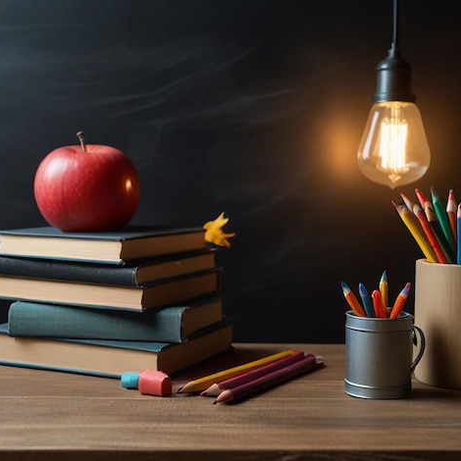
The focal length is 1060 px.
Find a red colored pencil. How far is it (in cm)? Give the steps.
Position in the image: (271, 380)
Edge pixels: (213, 402), (323, 359)
Size in pixels = sqrt((323 - 213)^2 + (402 - 359)^2) = 118 px
Real size: about 8.8 cm
Depth = focal length * real size / size in pixels = 1060 * 8.8 / 118 = 79.1 cm
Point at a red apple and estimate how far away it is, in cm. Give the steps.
Position in the image: (86, 187)
Edge pixels: (33, 184), (139, 191)
Size in pixels = sqrt((139 - 33)^2 + (191 - 184)^2) = 106 px
Real size: about 8.5 cm
Depth = focal length * real size / size in pixels = 1060 * 8.5 / 106 = 85.0 cm
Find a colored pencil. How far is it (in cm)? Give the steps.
Position in the image: (230, 373)
Edge pixels: (177, 391), (294, 350)
Size in pixels = sqrt((294 - 177)^2 + (391 - 350)^2) = 124 px
Real size: about 9.1 cm
Depth = focal length * real size / size in pixels = 1060 * 9.1 / 124 = 77.8 cm
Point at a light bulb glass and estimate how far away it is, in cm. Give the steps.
Position in the image: (393, 144)
Edge pixels: (391, 188), (395, 101)
Size in pixels = sqrt((395 - 391)^2 + (188 - 101)^2) = 87 px
Real size: about 7.4 cm
Depth = focal length * real size / size in pixels = 1060 * 7.4 / 87 = 90.2 cm
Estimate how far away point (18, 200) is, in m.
0.975
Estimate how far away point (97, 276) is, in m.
0.820
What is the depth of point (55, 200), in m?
0.848
